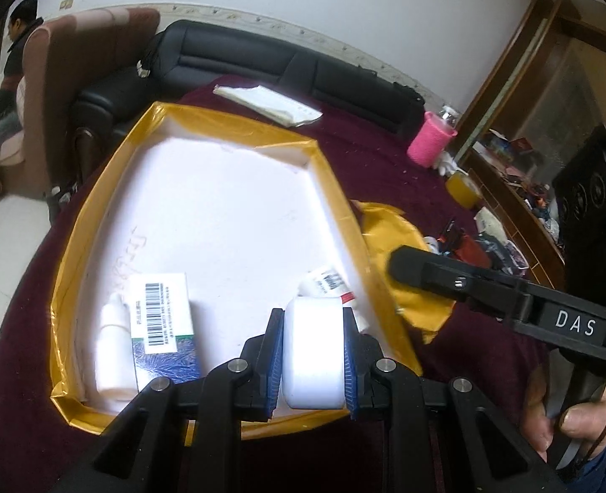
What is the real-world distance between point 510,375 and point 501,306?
305 mm

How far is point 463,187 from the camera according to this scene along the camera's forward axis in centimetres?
55.5

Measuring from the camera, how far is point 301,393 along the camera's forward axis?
0.274 ft

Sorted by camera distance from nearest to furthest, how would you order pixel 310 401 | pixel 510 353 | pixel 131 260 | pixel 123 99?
pixel 310 401 → pixel 131 260 → pixel 510 353 → pixel 123 99

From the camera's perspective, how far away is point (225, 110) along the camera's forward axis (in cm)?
38.5

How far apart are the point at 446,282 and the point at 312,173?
0.822ft

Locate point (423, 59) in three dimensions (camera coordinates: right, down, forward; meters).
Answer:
(0.829, -1.307, 1.297)

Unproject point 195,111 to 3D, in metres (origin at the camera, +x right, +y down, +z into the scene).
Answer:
(-0.129, -0.161, 0.259)

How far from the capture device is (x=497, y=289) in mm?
83

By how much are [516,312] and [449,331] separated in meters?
0.214

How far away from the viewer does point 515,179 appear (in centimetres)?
106.0

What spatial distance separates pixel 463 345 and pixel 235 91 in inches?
22.82

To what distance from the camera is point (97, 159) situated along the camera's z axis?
889 mm

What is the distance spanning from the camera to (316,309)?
0.344 ft

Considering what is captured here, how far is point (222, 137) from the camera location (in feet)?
0.964

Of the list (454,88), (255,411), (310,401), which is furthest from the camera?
(454,88)

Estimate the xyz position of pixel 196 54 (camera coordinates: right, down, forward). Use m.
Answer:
(-0.593, -1.065, 1.042)

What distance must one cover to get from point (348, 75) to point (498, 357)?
1.548 m

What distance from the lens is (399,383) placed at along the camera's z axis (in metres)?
0.065

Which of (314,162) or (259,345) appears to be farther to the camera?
(314,162)

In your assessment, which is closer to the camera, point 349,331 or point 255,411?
point 255,411

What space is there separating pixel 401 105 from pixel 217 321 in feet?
5.626

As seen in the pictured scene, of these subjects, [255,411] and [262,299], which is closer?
[255,411]
